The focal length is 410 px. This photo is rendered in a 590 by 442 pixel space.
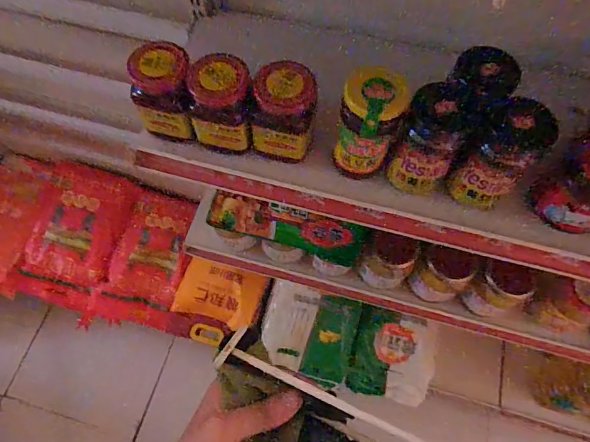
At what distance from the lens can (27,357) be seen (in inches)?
58.27

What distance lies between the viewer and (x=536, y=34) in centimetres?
52.3

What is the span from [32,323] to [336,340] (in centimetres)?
115.5

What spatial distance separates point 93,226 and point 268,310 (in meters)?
0.627

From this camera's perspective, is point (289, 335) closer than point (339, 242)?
No

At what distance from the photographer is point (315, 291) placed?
1125mm

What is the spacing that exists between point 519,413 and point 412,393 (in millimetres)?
356

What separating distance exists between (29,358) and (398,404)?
1.351 m

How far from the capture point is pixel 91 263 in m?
1.268

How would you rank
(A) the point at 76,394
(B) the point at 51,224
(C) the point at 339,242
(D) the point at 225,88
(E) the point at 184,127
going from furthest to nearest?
(A) the point at 76,394 → (B) the point at 51,224 → (C) the point at 339,242 → (E) the point at 184,127 → (D) the point at 225,88

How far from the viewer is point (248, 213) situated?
27.47 inches

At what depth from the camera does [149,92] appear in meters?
0.474

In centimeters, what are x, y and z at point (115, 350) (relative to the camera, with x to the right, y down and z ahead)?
(-62.5, 45.3, 136.2)

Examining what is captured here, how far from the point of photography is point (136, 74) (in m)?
0.462

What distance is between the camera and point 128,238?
4.217 ft

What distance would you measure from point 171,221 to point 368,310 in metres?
0.679

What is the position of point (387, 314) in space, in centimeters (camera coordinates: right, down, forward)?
(26.4, 27.1, 116.8)

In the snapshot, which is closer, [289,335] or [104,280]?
[289,335]

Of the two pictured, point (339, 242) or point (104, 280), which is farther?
point (104, 280)

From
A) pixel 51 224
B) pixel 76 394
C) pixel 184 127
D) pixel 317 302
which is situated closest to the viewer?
pixel 184 127

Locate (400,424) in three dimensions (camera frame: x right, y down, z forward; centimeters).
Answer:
(29.9, 58.6, 115.0)

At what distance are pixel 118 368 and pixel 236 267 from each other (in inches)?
23.78

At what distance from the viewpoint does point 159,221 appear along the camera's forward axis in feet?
4.264
